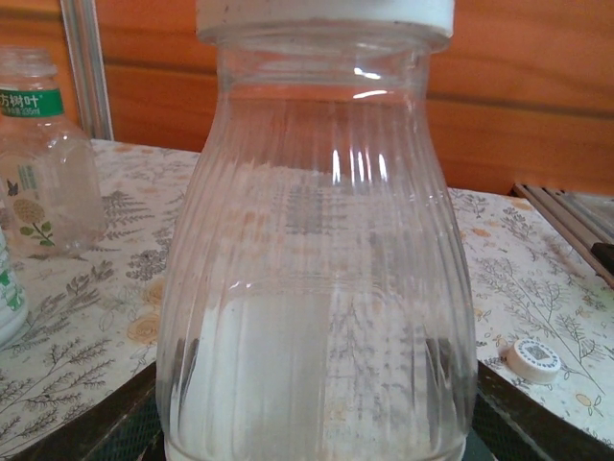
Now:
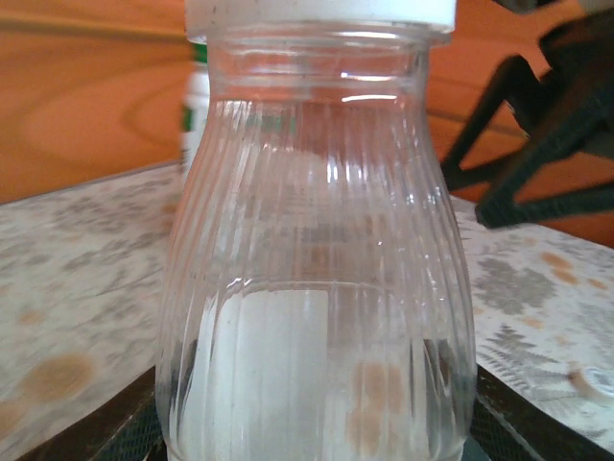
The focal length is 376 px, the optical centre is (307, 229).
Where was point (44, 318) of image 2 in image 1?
out of view
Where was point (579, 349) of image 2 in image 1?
[497, 316]
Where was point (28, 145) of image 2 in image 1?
out of view
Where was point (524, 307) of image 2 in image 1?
hidden
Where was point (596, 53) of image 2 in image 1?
out of view
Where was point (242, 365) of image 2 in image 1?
moved
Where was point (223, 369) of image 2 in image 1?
moved
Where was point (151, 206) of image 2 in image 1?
out of view
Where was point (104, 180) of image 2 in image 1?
out of view
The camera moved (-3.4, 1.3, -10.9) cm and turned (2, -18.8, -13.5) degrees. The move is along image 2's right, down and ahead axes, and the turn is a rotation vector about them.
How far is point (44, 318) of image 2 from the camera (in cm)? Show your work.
In image 1: out of view, so can't triangulate
Depth by eye ≈ 28.1 cm
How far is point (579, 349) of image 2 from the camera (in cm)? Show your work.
In image 1: (497, 316)
Lens distortion: small
Corrected for the turn = (497, 316) rotated by (-2, 18.8, 13.5) degrees = (655, 426)
Parallax in y = 426 − 349 = 77 px
Pixels from centre = 426 − 229 = 197 px
Depth = (focal length × move down − pixels from centre × move ahead) / parallax = (376 × 1.3 − 197 × (-10.9)) / 77 = (488.8 − (-2147.3)) / 77 = 2636.1 / 77 = 34.2 cm
